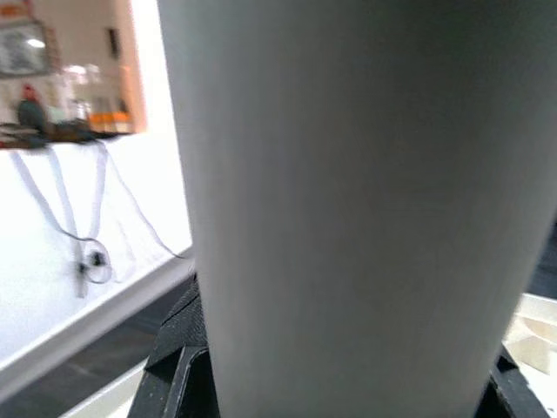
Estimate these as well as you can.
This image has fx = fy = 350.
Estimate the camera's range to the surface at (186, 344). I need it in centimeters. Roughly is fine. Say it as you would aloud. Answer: Seven centimetres
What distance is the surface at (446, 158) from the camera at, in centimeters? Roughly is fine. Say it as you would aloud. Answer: Four centimetres
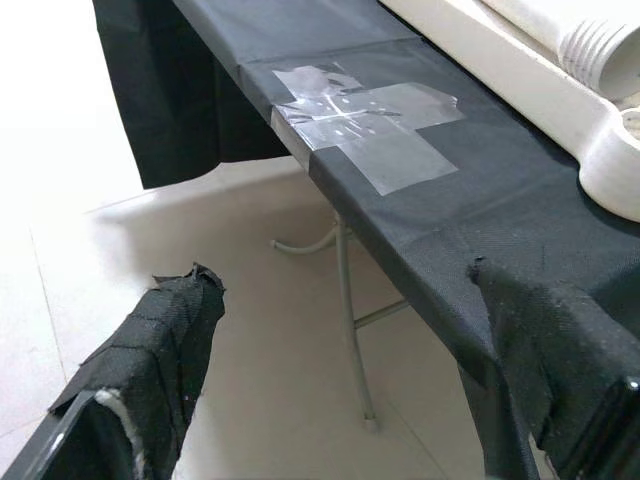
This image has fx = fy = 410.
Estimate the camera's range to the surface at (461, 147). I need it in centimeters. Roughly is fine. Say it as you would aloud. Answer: Twenty-six centimetres
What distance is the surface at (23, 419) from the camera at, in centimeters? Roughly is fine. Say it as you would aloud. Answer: Eighty centimetres
